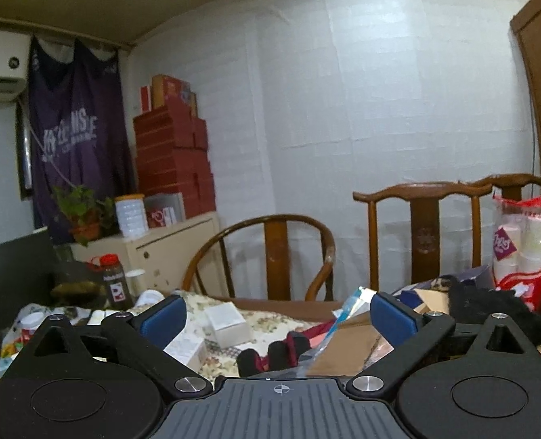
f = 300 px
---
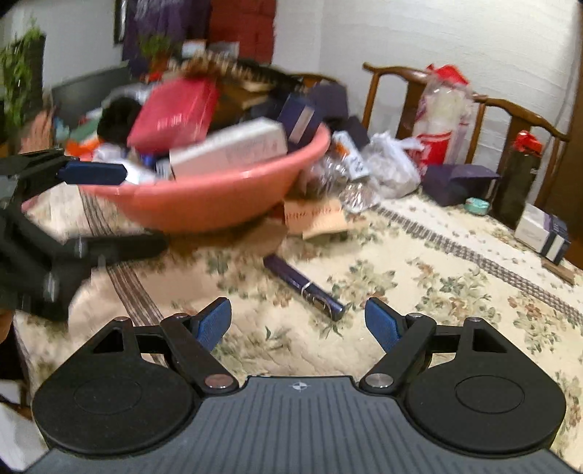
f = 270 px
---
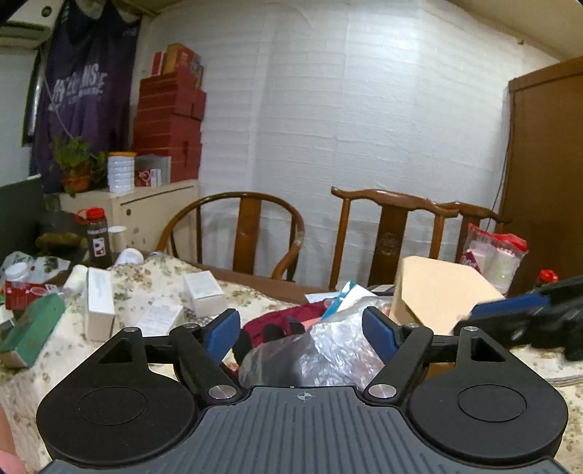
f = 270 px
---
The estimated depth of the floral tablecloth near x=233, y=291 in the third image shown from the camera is 0.60 m.
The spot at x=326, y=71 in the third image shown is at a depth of 1.17 m.
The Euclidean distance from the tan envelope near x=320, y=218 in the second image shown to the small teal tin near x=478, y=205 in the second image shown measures 0.28 m.
